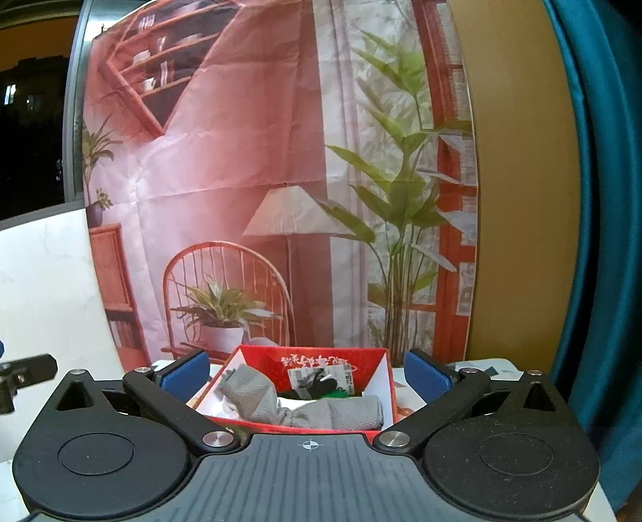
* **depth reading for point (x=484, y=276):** 731 millimetres
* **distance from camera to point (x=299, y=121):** 690 millimetres
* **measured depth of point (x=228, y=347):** 891 millimetres
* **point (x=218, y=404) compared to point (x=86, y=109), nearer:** Point (x=218, y=404)
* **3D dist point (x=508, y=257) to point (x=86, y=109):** 1494 millimetres
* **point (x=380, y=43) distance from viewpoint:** 597 millimetres
